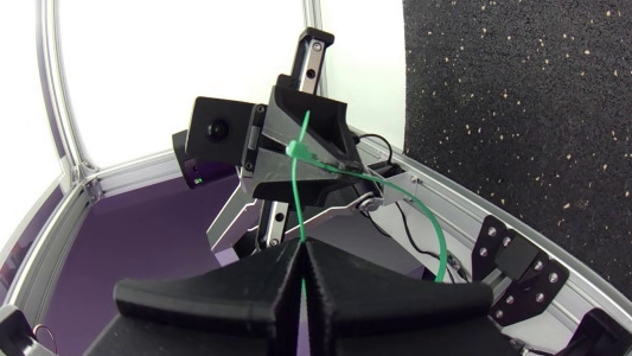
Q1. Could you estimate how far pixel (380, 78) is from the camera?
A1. About 0.528 meters.

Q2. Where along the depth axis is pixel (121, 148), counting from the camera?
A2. The camera is 0.616 meters from pixel (121, 148).

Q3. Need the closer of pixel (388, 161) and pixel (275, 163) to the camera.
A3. The nearer one is pixel (275, 163).

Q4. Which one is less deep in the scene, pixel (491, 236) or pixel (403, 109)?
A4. I'd say pixel (491, 236).

